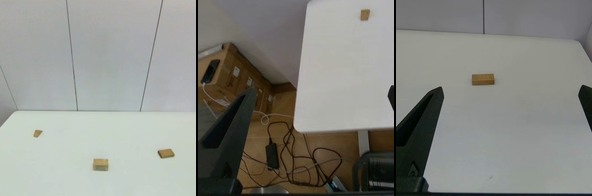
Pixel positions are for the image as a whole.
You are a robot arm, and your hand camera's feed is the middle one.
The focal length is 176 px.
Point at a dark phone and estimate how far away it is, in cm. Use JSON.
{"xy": [210, 71], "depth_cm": 104.8}
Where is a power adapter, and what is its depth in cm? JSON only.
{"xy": [272, 156], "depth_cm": 134.6}
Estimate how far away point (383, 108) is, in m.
0.443
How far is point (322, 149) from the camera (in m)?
1.242
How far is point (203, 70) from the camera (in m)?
1.096
